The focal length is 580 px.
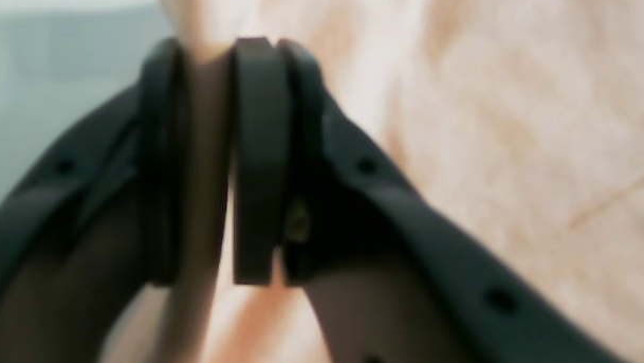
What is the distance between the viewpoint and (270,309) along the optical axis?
0.145 m

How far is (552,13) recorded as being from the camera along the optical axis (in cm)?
17.9

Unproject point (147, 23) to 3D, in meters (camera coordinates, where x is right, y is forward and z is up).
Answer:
(-0.046, 0.145, 0.042)

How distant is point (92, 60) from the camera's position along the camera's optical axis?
14.0 cm

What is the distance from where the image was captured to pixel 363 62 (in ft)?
0.533

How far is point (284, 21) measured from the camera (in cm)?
15.9

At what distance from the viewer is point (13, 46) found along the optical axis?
137 millimetres

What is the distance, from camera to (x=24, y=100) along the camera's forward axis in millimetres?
135

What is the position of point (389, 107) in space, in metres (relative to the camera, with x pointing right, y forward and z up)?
(0.018, 0.165, 0.021)

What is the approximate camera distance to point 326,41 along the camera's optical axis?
0.160 metres

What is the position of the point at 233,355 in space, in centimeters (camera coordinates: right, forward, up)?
(-2.2, 14.3, -4.2)

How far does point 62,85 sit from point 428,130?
0.100 metres

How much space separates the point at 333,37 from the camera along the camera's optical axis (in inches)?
6.34
